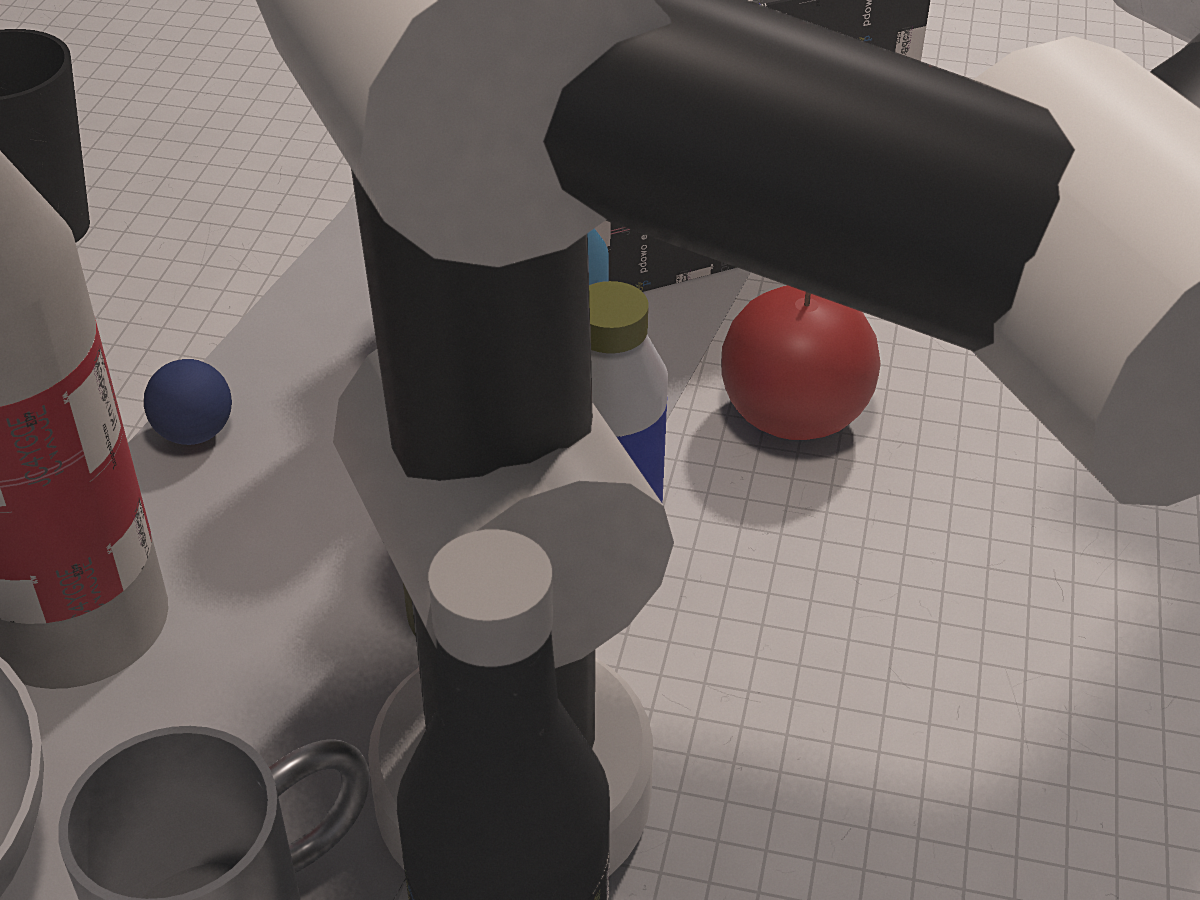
Q1. Of the mug at 199,818 and the ball, which lies nearer to the camera?
A1. The mug.

Q2. So how far away from us is the bottle at 500,743 in this picture? Report lengths in centimetres. No need to be exact. Spell it out.
A2. Forty-two centimetres.

Q3. For my lab report, what is the width of the ball? Report lengths in centimetres. No need to be exact. Spell it out.
A3. Four centimetres.

